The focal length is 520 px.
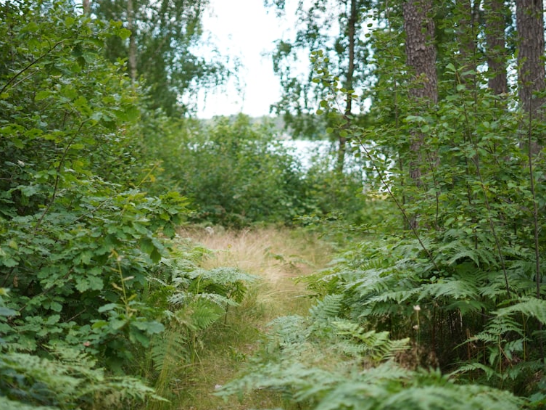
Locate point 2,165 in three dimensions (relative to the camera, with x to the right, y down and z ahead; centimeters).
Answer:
(-266, -38, 503)

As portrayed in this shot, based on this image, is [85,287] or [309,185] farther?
[309,185]

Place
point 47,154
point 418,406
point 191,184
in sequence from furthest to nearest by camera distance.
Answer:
point 191,184 > point 47,154 > point 418,406

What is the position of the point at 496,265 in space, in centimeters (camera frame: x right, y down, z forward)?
(175, 48, 413)

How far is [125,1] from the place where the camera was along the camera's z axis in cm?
1645

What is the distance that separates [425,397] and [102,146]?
554 centimetres

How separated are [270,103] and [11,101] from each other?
11999 millimetres

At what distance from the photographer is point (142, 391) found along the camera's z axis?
11.0 feet

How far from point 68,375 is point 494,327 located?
2.83 meters

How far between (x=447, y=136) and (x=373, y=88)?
3.84 ft

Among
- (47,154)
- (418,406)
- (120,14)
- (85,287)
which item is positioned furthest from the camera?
(120,14)

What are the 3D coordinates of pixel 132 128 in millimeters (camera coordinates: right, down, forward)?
(-2886, -1562, 10556)

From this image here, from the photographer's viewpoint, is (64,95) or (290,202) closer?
(64,95)

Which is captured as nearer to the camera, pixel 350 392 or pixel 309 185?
pixel 350 392

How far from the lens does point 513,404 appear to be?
2.64 meters

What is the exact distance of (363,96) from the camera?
4.81m

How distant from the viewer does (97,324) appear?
126 inches

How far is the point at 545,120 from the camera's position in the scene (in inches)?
180

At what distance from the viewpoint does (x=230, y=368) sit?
4.41 m

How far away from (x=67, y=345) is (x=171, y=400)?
86cm

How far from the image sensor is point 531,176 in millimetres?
3690

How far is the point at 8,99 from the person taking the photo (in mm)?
5142

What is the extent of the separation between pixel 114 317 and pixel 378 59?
10.6 feet
